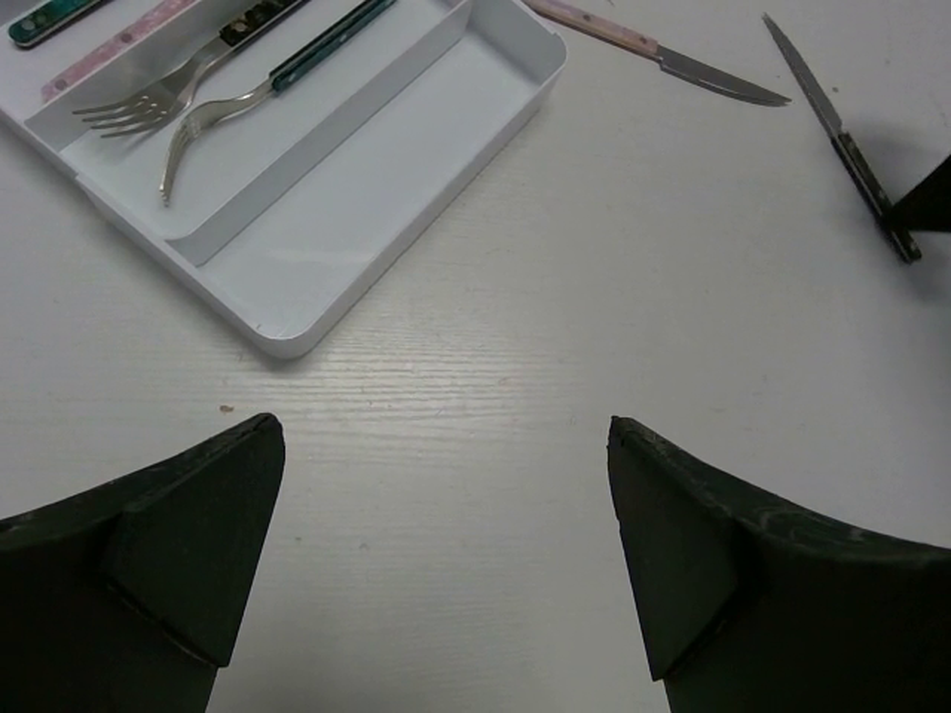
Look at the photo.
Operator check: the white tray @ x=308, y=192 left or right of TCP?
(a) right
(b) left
(b) left
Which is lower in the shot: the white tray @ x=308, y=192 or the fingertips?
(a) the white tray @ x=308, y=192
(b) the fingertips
(b) the fingertips
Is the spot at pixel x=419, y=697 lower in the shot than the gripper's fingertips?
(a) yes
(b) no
(a) yes
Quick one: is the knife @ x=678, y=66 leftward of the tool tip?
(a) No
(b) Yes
(a) No
